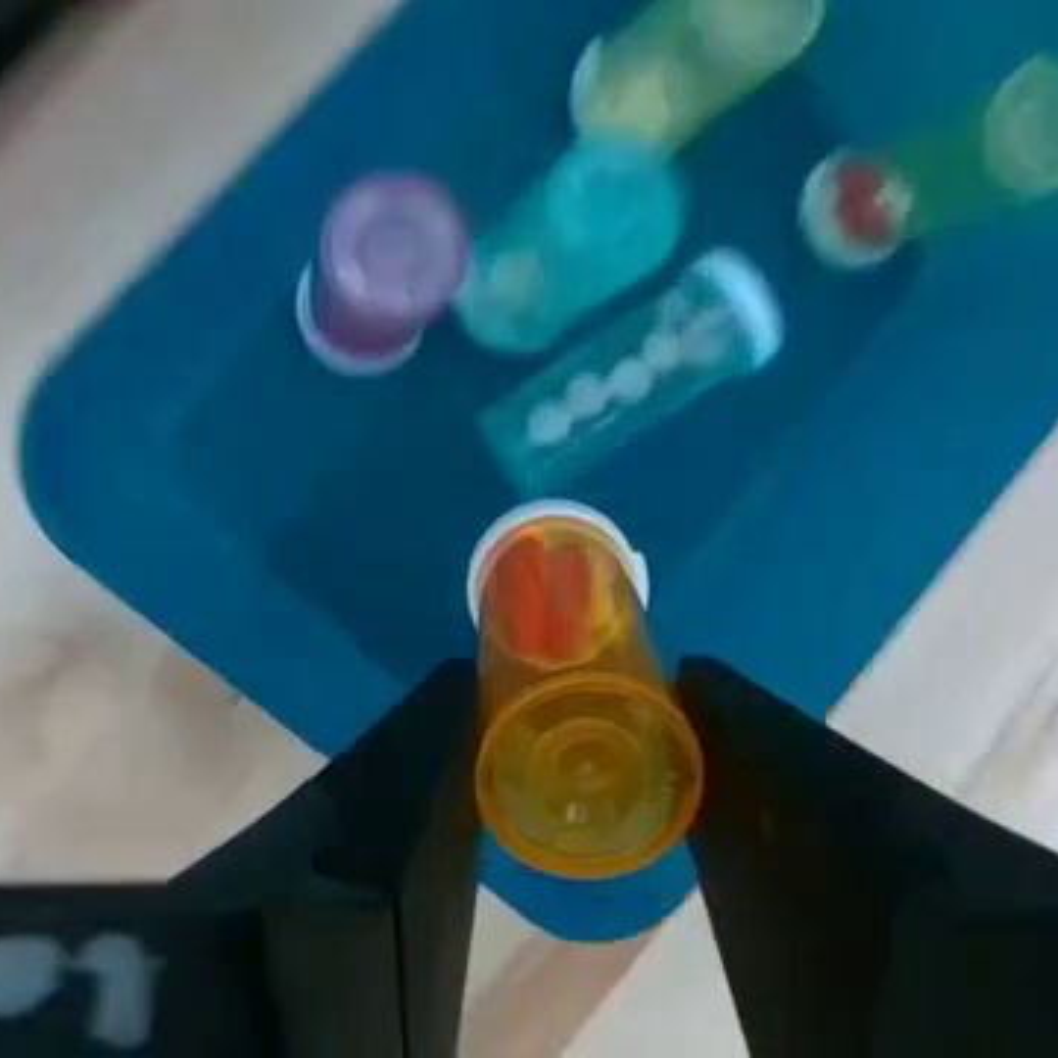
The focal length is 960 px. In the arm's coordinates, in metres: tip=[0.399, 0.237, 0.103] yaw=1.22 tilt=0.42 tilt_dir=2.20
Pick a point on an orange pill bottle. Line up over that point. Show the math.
Orange pill bottle: pixel (580, 706)
Spot straight below the gripper: (591, 706)
Gap right in the image ≈ -0.008 m
Gap up in the image ≈ 0.004 m
Image right, in the arm's axes = (cos(yaw), sin(yaw)) = (cos(1.22), sin(1.22)) = (0.344, 0.939)
Image up, in the arm's axes = (-sin(yaw), cos(yaw)) = (-0.939, 0.344)
Move = gap right × image right + gap up × image up = -0.008 × (0.344, 0.939) + 0.004 × (-0.939, 0.344) = (-0.007, -0.006) m
New position = tip + move = (0.399, 0.237) + (-0.007, -0.006) = (0.392, 0.231) m
Length of the move = √((-0.007)² + (-0.006)²) = 0.009 m
Already lined up (within 0.02 m)? 0.009 < 0.02, so yes
